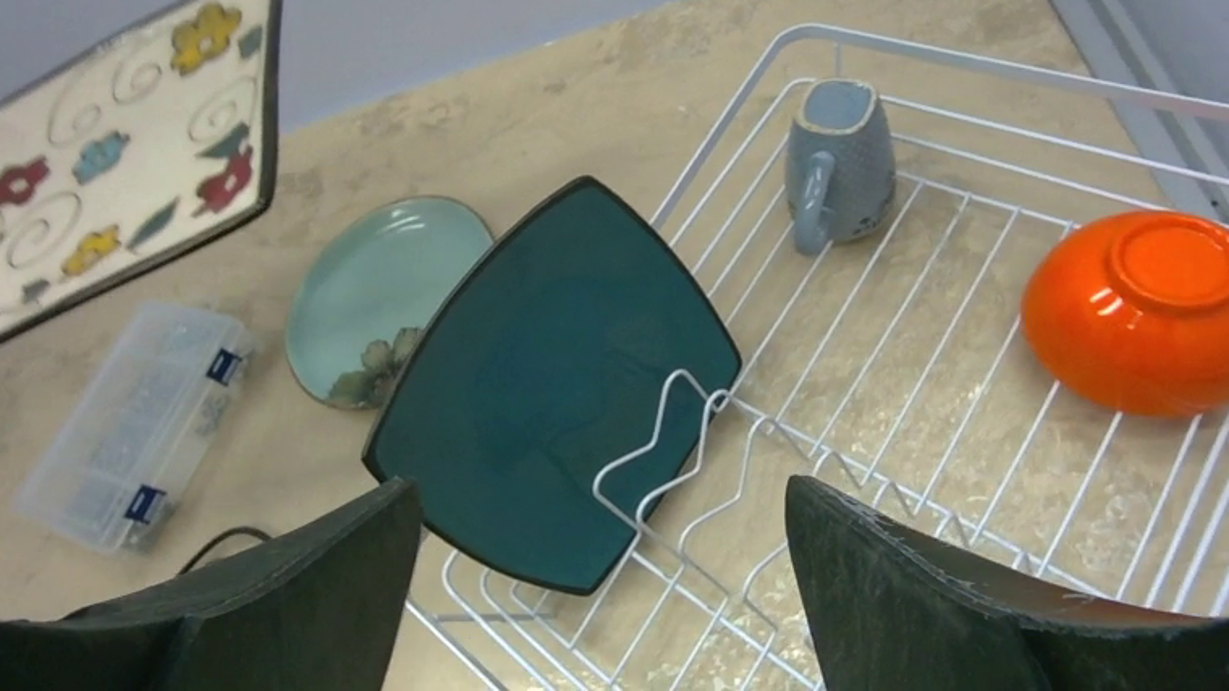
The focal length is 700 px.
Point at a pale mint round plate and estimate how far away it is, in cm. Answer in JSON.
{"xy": [385, 274], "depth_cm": 60.4}
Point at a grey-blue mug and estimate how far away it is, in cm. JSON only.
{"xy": [838, 156], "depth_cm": 39.3}
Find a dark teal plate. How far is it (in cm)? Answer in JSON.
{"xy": [576, 317], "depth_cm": 34.8}
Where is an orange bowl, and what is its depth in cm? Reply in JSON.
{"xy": [1153, 290], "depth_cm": 32.0}
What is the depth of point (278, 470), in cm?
55.1
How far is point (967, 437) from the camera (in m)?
0.394
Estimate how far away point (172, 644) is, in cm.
6.2
